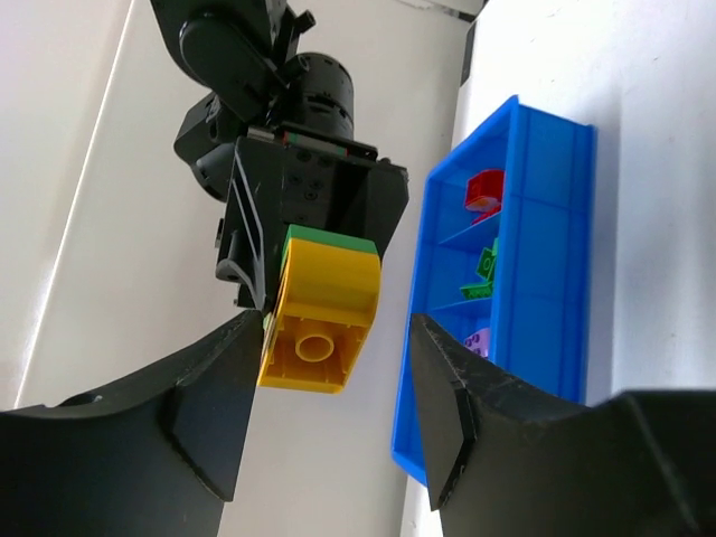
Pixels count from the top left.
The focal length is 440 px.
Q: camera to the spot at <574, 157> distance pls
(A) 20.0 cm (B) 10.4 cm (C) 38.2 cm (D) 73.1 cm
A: C
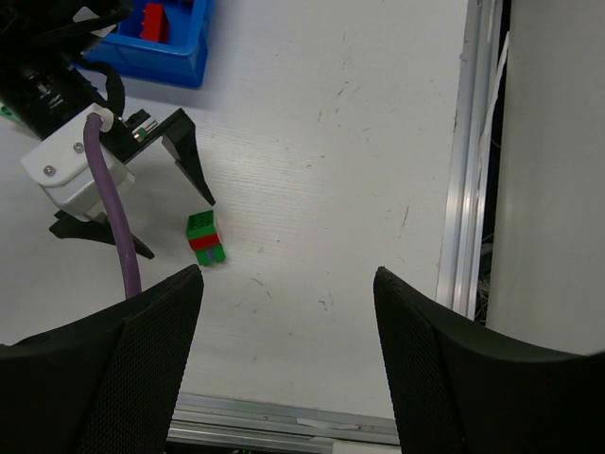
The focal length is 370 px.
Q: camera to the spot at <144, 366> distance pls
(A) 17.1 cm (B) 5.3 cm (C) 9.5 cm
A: C
